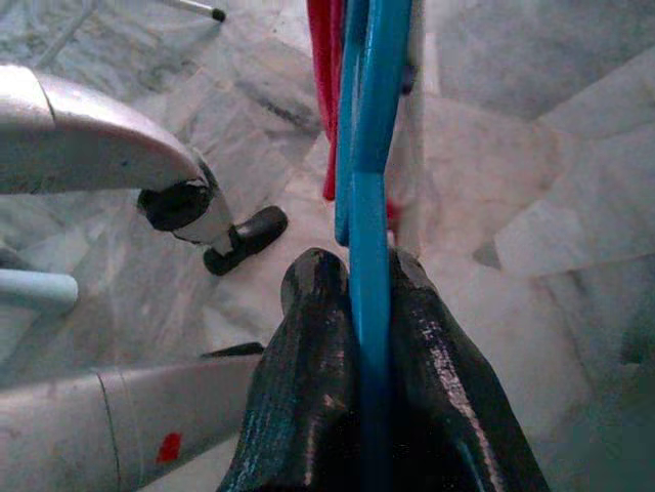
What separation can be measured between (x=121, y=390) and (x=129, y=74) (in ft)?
2.796

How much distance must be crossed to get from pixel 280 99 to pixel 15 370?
741 mm

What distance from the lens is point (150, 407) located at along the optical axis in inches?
10.70

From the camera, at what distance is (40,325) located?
814mm

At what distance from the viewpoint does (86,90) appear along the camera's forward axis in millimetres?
303

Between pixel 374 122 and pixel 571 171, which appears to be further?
pixel 571 171

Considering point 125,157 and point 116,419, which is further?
point 125,157

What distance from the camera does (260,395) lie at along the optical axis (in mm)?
59

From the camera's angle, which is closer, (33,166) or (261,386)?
(261,386)

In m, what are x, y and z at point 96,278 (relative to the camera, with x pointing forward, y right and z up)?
(0.810, -0.452, -0.072)

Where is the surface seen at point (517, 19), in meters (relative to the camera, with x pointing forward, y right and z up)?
(0.771, 0.362, 0.418)

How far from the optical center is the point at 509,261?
65.9cm

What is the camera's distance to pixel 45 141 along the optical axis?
27.0 centimetres

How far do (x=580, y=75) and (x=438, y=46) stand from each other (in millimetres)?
255

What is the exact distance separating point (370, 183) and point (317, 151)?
0.706m

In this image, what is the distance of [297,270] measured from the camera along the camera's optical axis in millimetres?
85

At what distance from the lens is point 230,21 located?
890 millimetres
